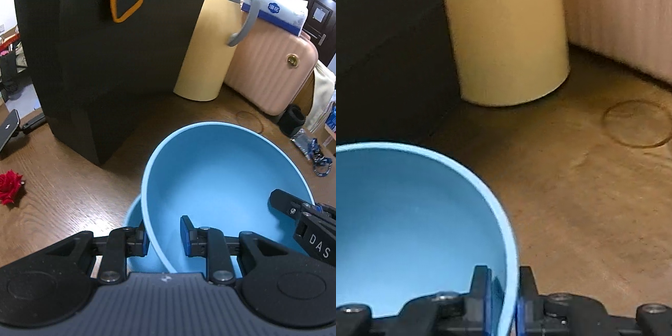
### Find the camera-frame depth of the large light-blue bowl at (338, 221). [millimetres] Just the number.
197

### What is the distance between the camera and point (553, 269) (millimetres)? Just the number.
328

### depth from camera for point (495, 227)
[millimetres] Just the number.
149

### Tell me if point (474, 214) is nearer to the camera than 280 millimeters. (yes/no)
yes

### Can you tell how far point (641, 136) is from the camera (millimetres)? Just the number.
419

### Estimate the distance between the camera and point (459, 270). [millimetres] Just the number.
184

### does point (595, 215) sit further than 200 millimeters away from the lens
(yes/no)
yes

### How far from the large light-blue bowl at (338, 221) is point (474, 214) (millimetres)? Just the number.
74

